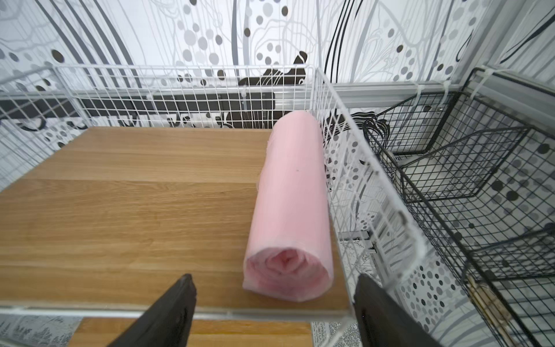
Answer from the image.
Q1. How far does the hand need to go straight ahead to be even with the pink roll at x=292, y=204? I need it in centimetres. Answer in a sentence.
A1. Ignoring sideways offset, the pink roll at x=292, y=204 is ahead of the fingertips along the gripper's pointing direction by 2.6 centimetres.

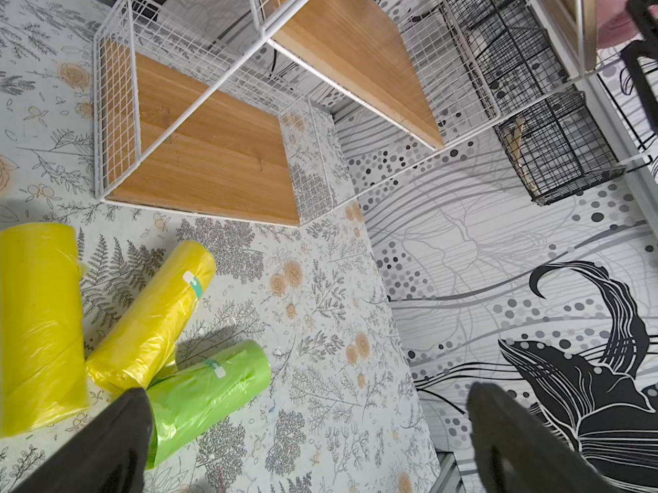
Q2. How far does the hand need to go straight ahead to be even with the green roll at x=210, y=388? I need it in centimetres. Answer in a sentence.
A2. Ignoring sideways offset, the green roll at x=210, y=388 is ahead of the fingertips along the gripper's pointing direction by 14.9 centimetres.

